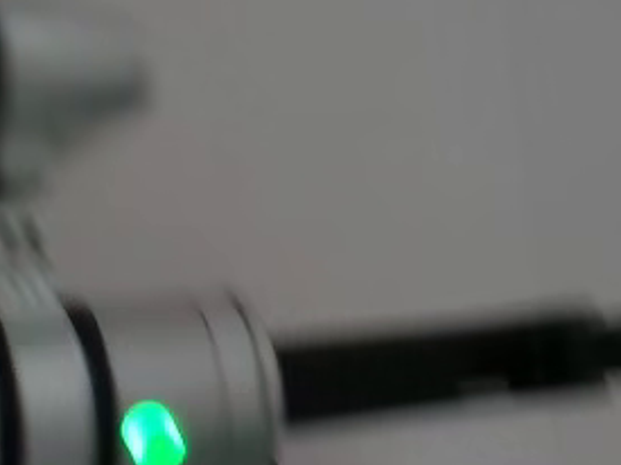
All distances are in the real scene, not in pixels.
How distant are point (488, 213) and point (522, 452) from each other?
13.0 cm

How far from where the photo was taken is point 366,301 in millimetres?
795

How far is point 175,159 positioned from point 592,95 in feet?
1.270

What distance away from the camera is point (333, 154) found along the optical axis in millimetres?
799

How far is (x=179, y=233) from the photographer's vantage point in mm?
962

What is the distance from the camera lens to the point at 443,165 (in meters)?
0.725

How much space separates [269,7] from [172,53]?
0.125m

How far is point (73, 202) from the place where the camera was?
43.32 inches

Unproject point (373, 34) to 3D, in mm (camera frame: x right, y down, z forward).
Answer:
(35, -108, 752)

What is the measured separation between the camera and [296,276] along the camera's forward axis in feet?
2.783

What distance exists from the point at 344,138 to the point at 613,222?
7.86 inches

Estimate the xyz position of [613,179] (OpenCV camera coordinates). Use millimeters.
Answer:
(139, -24, 632)

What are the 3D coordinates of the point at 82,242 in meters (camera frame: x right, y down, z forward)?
(-0.185, 0.008, 1.108)

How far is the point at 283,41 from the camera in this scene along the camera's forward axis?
2.686 feet

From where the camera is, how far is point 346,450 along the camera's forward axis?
852mm

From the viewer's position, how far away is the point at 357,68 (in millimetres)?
769
